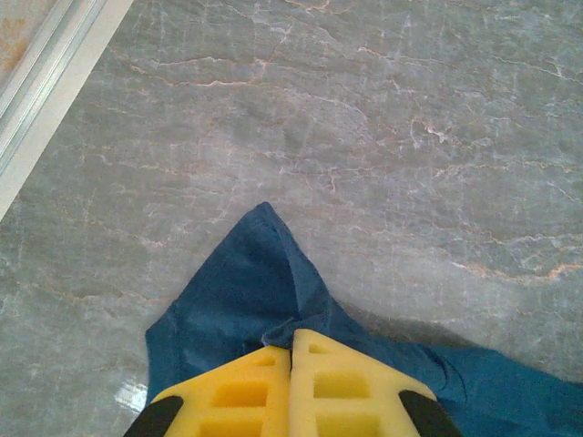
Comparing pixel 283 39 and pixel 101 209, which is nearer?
pixel 101 209

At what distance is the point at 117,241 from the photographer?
29.4cm

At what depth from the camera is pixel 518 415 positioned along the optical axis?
11.78 inches

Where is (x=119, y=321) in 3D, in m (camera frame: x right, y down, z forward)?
(-0.136, 0.083, 0.290)

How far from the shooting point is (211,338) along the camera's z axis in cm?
28.3

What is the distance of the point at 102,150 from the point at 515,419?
0.413 m

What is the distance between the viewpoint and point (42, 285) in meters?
0.286

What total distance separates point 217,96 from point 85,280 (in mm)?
188

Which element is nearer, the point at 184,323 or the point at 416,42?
the point at 184,323

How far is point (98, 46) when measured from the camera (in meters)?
0.304

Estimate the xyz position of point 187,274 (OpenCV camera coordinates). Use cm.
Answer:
(-8.3, 4.6, 29.7)

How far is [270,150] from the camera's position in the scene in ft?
1.015

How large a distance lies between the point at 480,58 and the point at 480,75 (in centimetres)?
1.6

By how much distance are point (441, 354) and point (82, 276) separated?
0.305 m

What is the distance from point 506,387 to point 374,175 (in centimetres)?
21.3

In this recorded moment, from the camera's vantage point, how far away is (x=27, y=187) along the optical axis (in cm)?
29.0

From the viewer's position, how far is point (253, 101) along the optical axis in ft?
1.019

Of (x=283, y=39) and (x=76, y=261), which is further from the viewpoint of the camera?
(x=283, y=39)

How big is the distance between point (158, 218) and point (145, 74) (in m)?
0.125

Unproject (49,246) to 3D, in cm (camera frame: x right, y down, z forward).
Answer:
(-19.3, 2.2, 28.9)

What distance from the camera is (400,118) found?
1.056 ft
